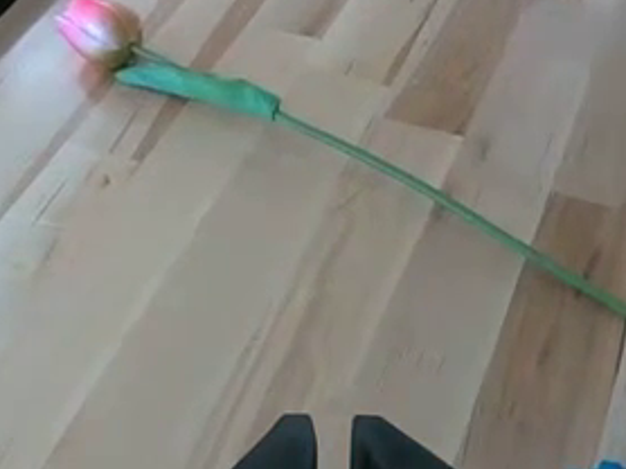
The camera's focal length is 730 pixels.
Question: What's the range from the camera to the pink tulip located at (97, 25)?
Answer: 36.6 cm

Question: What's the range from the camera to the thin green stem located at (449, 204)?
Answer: 31.4 cm

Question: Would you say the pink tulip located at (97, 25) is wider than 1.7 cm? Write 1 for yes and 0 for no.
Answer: 1

